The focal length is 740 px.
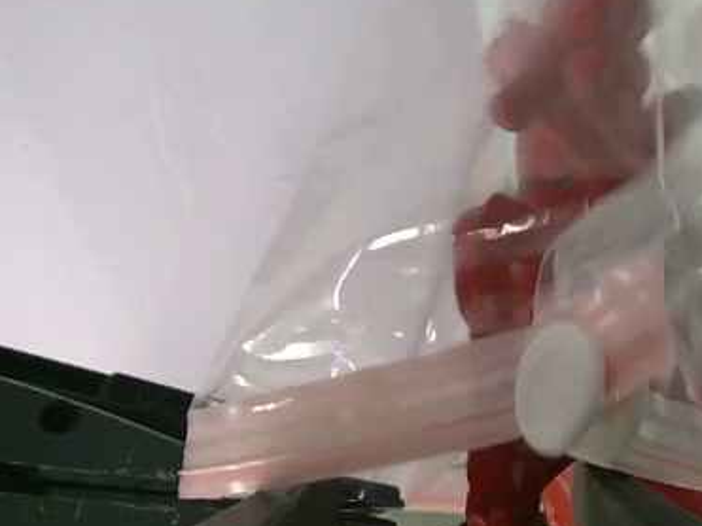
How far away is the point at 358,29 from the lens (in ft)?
2.53

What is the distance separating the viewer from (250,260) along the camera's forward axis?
0.82 m

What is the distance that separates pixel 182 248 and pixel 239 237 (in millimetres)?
58

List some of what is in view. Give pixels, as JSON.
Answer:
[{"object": "small white round knob", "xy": [561, 386]}]

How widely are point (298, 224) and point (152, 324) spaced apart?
0.613 ft

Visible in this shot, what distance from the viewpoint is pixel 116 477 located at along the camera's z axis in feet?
0.56

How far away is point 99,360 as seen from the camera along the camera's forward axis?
31.91 inches

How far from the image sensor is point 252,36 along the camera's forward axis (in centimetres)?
74.9

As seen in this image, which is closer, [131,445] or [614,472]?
[614,472]

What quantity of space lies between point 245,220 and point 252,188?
3.6 centimetres

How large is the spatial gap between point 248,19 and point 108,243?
25.9 cm

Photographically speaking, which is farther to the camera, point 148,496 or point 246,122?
point 246,122

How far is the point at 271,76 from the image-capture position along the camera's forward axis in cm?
76.5

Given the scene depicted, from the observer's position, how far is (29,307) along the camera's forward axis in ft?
2.55

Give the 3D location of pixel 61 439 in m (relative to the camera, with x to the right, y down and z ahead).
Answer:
(-0.065, 0.041, 0.176)

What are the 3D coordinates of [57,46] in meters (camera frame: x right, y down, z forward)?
(-0.254, -0.189, 0.709)

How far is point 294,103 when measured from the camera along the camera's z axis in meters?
0.78
